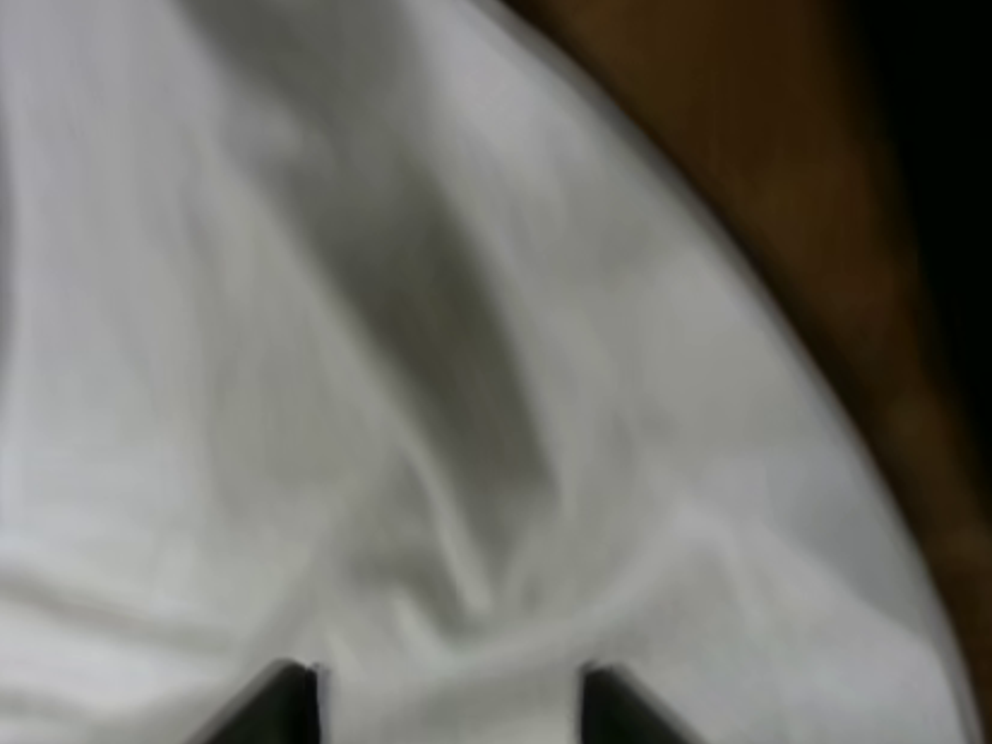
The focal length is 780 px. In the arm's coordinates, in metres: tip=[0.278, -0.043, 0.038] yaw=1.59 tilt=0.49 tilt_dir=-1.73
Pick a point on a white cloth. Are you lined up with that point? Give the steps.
White cloth: pixel (241, 354)
Where the gripper would land: (585, 526)
Offset right in the picture ≈ -0.078 m
Offset up in the picture ≈ 0.020 m
Picture right, in the arm's axes = (cos(yaw), sin(yaw)) = (cos(1.59), sin(1.59)) = (-0.019, 1.000)
Picture up, in the arm's axes = (-sin(yaw), cos(yaw)) = (-1.000, -0.019)
Move = offset right · picture right + offset up · picture up = -0.078 · (-0.019, 1.000) + 0.020 · (-1.000, -0.019) = (-0.019, -0.078) m
New position = tip + move = (0.278, -0.043) + (-0.019, -0.078) = (0.259, -0.121) m
Length of the move = √((-0.019)² + (-0.078)²) = 0.080 m
Lined up (within 0.02 m)? 0.080 ≥ 0.02, so no
